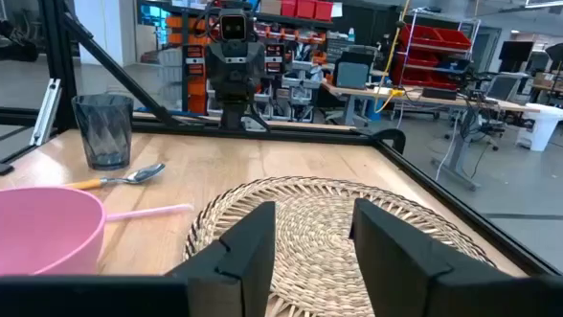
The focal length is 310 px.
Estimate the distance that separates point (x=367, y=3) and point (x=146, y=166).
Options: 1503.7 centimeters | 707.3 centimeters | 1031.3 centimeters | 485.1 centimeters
485.1 centimeters
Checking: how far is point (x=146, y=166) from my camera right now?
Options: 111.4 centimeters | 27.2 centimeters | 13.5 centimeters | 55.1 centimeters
55.1 centimeters
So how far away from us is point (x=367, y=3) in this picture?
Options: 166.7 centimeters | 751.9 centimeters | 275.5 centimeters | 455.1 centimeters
455.1 centimeters
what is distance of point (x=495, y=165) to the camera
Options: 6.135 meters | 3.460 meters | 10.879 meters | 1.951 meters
3.460 meters
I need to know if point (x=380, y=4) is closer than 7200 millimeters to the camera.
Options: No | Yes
Yes
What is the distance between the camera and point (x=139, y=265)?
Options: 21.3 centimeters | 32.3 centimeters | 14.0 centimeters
32.3 centimeters
